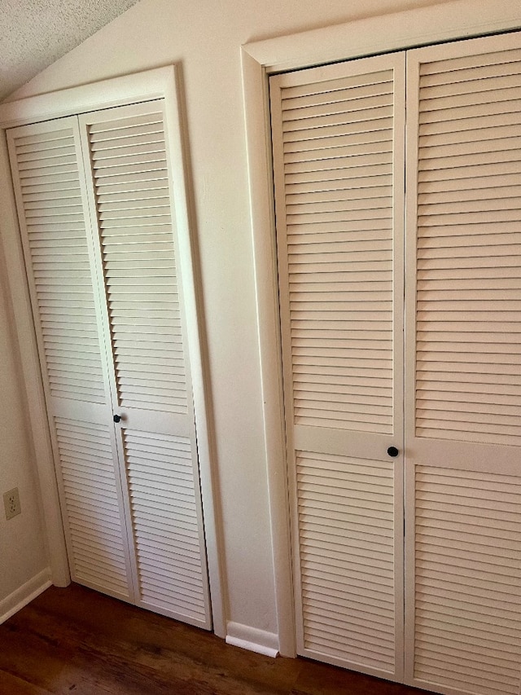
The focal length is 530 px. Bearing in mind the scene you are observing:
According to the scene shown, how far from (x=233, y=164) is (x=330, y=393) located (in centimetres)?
73

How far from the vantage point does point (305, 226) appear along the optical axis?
4.97 ft

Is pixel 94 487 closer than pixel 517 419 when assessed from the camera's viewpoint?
No

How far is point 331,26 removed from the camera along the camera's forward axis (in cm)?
135

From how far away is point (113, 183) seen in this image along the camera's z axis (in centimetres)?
174

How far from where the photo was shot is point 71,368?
2.01 metres

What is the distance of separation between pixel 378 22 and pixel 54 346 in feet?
4.97

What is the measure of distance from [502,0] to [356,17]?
338 mm

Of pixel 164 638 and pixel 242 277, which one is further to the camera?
pixel 164 638

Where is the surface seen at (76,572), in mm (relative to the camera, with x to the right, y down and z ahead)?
(-779, 949, 2242)

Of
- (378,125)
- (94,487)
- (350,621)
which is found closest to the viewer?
(378,125)

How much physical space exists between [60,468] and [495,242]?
1.79 m

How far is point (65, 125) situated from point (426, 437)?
152 cm

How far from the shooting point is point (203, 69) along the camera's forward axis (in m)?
1.53

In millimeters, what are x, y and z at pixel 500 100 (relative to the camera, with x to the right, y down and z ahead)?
(573, -590, 1270)

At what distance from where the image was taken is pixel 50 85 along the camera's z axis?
5.82ft

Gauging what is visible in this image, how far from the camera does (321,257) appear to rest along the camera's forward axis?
1.51 m

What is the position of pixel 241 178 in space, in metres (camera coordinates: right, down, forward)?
(-0.06, -0.49, 1.55)

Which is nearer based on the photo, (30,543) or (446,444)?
(446,444)

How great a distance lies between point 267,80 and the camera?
1.47 m

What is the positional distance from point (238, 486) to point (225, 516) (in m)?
0.13

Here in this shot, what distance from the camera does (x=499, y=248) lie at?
134cm

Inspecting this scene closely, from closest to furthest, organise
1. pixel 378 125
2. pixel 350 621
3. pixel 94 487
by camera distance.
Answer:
pixel 378 125 → pixel 350 621 → pixel 94 487
